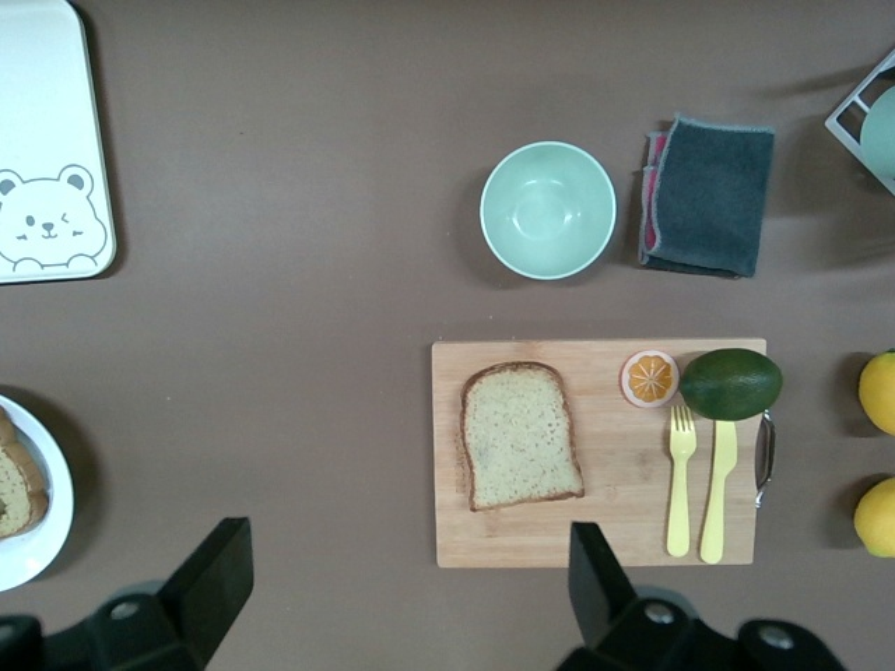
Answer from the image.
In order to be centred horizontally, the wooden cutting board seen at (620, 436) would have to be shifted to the left.
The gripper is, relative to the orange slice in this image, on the left.
